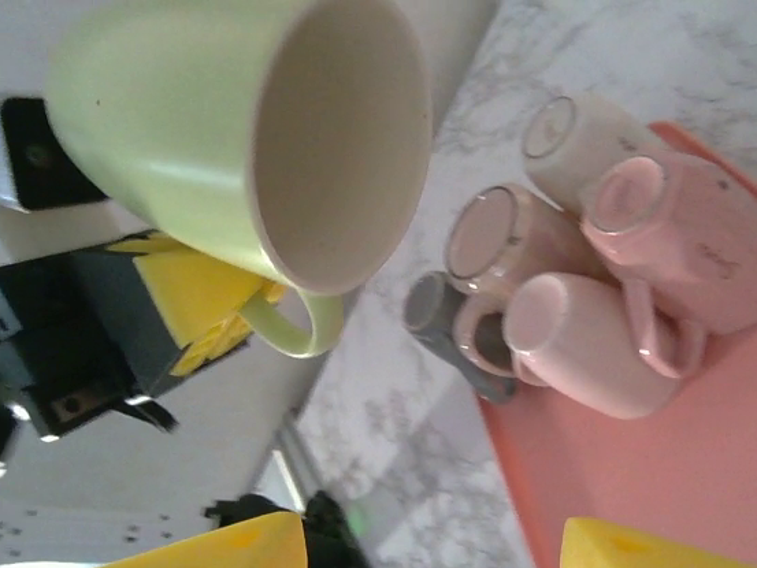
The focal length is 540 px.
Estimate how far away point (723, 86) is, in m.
0.40
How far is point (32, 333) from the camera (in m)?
0.20
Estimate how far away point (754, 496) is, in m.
0.29
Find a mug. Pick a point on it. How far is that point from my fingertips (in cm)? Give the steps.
Where the fingertips would meet: at (434, 540), depth ~ 9.3 cm
Mug: at (253, 137), depth ~ 11.6 cm
Ahead = object depth - fingertip depth = 11.6 - 9.3 = 2.3 cm
Right of the fingertips ~ -3.9 cm
Down from the fingertips ~ -7.8 cm
Distance = sqrt(ahead**2 + right**2 + down**2) = sqrt(2.3**2 + (-3.9)**2 + (-7.8)**2) = 9.0 cm
